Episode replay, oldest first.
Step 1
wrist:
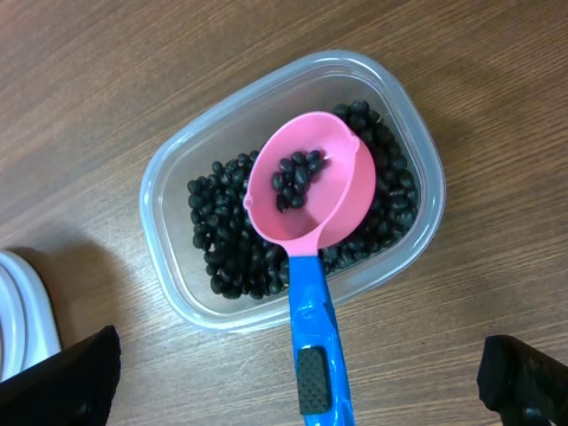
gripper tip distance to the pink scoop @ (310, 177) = 14.9 cm
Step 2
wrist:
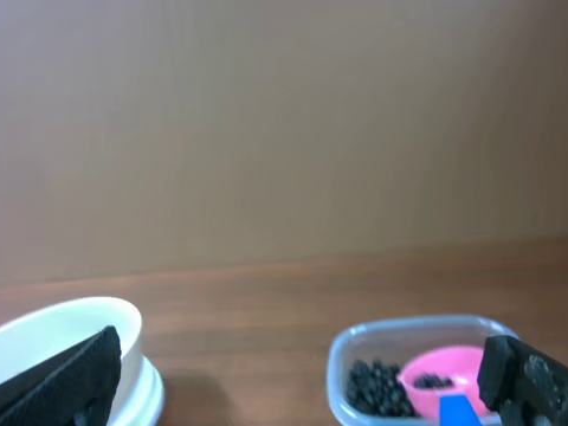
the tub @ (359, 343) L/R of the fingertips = right
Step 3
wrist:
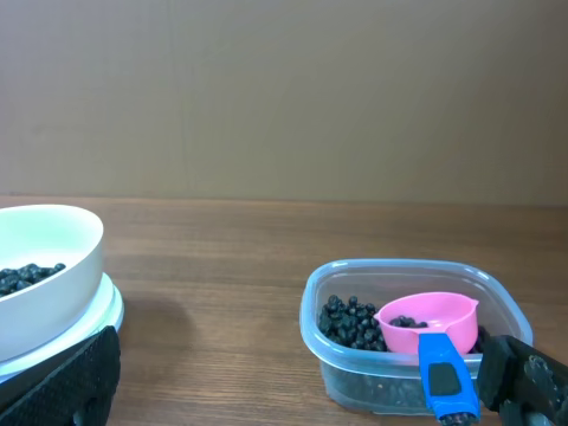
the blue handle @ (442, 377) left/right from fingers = right: 7.1 cm
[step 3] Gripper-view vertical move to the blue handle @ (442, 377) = down
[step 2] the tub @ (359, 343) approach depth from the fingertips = 19.6 cm
